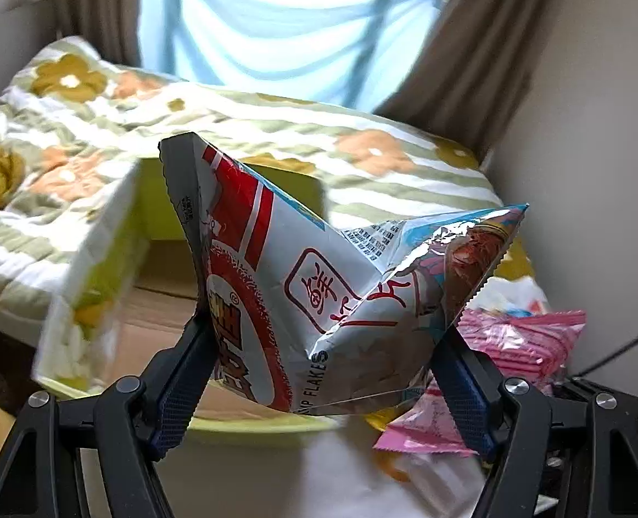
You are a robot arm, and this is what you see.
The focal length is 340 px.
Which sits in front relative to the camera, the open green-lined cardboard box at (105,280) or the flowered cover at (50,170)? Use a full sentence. Comparing the open green-lined cardboard box at (105,280) and the flowered cover at (50,170), the smaller distance from the camera belongs to the open green-lined cardboard box.
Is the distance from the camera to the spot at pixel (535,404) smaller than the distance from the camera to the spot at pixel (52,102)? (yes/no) yes
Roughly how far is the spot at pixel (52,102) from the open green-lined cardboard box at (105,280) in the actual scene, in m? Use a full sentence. Measured point to point, the spot at pixel (52,102) and the open green-lined cardboard box at (105,280) are 0.924 m apart.
